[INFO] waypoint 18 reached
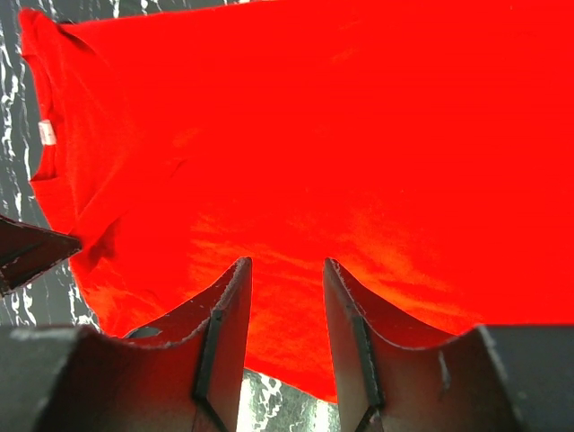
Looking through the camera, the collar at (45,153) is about 439 millimetres away.
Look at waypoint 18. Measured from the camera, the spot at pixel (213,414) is 78 millimetres away.
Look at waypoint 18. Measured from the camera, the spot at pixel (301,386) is 325 millimetres away.
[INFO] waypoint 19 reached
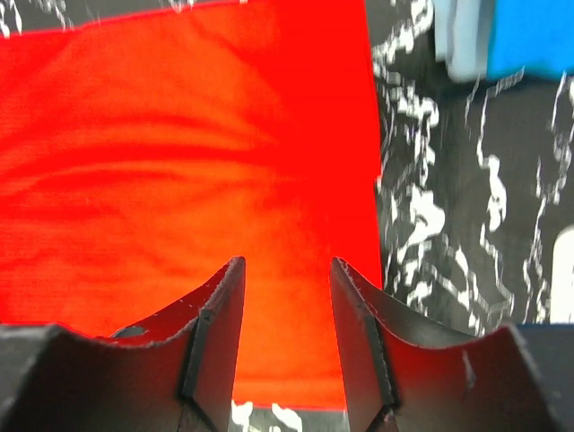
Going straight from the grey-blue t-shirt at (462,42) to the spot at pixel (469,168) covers 91 millimetres.
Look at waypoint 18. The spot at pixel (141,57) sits 334 millimetres from the camera.
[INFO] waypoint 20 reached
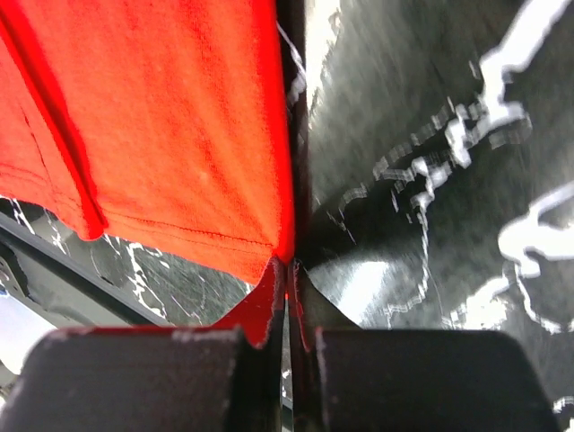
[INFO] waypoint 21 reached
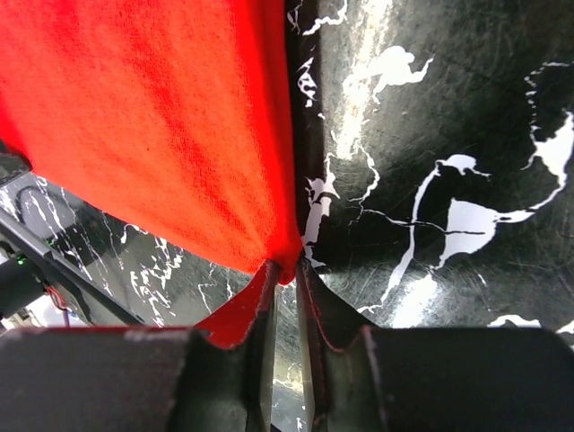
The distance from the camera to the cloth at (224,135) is 119 millimetres.
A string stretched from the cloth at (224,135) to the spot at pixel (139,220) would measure 95 millimetres.
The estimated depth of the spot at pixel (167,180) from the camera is 150 millimetres.
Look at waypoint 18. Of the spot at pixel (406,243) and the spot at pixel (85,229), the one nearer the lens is the spot at pixel (406,243).
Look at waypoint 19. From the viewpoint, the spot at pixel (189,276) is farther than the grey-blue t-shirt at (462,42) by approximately 89 millimetres.
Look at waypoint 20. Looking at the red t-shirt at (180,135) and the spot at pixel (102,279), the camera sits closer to the red t-shirt at (180,135).
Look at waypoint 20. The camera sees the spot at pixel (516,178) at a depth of 92 millimetres.
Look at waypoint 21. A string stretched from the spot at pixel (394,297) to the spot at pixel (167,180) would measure 104 millimetres.
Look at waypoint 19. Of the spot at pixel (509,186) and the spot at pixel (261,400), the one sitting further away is the spot at pixel (261,400).
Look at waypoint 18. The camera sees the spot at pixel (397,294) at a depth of 268 millimetres.
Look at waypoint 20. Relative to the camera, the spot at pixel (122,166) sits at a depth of 159 millimetres.
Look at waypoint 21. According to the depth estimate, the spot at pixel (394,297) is 130 millimetres from the camera.
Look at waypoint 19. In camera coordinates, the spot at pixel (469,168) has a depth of 265 millimetres.
